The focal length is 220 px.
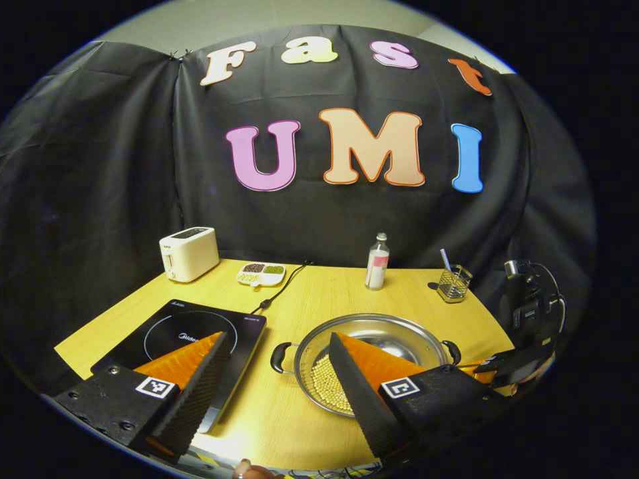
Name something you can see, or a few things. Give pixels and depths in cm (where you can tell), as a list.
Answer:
- bottle [378,260]: 62.3 cm
- toaster [188,253]: 59.0 cm
- black cord [281,289]
- cooktop [186,336]: 31.1 cm
- wire cup [452,285]
- table [320,292]: 62.7 cm

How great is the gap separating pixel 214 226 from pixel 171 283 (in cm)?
35.6

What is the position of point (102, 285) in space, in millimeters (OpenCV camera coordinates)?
(-723, 183, 421)

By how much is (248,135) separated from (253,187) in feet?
0.797

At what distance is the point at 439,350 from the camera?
29.8 centimetres

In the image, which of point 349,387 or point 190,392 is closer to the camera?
point 190,392

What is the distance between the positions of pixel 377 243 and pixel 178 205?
862mm

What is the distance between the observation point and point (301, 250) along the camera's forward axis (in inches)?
32.59

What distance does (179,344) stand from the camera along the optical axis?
0.922ft

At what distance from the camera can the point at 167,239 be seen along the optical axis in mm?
586

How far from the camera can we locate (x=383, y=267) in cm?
63.3

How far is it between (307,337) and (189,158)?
0.909 m

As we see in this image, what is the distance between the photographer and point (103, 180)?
412mm

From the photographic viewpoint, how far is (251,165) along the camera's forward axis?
2.414ft

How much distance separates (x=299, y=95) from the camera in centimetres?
61.2

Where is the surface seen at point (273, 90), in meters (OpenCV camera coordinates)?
(-0.138, -0.652, 0.616)

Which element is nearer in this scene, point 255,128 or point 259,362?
point 259,362
